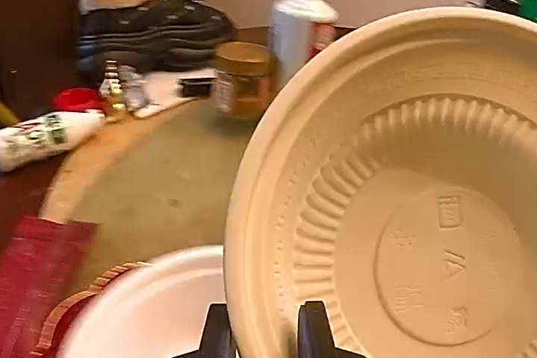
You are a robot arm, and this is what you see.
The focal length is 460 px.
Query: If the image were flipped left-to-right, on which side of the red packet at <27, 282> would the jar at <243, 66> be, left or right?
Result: left
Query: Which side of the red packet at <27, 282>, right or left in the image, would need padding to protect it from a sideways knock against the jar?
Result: right
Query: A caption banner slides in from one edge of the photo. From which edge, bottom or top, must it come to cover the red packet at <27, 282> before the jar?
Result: bottom
